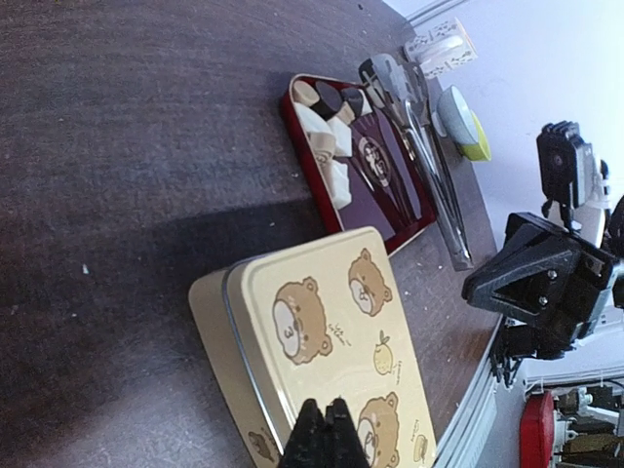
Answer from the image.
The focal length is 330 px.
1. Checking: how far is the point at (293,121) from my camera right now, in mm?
232 millimeters.
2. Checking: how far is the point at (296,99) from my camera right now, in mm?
237 millimeters.
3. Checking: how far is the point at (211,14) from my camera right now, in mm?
210 millimeters.
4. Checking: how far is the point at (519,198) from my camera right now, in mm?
669 millimeters.
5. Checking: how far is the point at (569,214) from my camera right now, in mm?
186 millimeters.
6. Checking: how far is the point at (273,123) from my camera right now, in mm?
236 millimeters.
